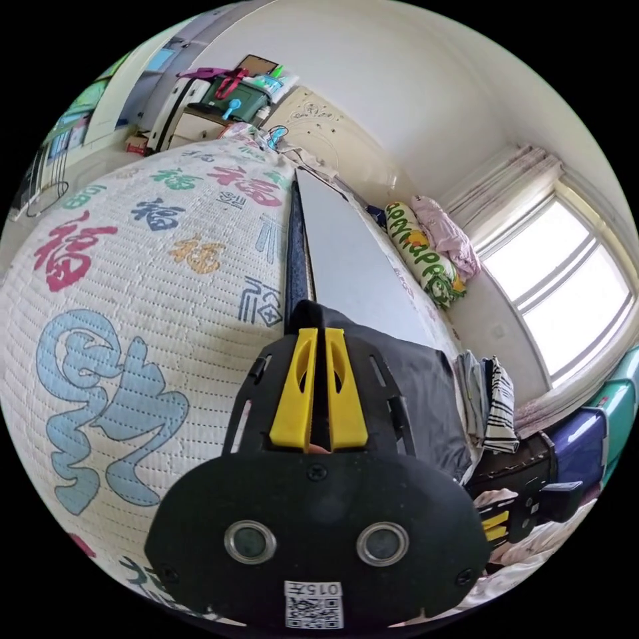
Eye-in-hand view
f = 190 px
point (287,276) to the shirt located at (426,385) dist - 0.408 meters
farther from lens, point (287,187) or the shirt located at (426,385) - Point (287,187)
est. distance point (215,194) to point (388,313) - 0.532 meters
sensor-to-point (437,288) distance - 1.433 meters
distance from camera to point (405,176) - 1.751 meters
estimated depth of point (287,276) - 0.315 meters
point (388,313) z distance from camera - 0.498 meters
